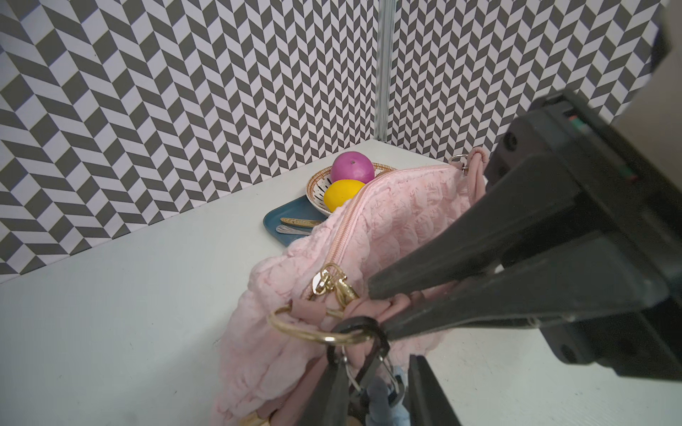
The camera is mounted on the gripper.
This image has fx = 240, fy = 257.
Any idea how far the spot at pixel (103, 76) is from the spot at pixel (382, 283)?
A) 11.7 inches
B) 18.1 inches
B)
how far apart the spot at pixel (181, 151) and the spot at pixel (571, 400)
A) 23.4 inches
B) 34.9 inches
A)
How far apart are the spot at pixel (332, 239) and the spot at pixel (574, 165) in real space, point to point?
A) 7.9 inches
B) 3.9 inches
B)
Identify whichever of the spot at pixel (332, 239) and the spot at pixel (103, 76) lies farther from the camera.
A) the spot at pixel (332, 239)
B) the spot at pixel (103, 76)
B)
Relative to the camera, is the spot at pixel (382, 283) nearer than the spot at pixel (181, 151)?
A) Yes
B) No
A)
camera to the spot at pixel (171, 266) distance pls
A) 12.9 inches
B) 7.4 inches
A)
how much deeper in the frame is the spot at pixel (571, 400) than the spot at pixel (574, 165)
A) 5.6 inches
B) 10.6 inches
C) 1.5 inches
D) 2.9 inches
A)
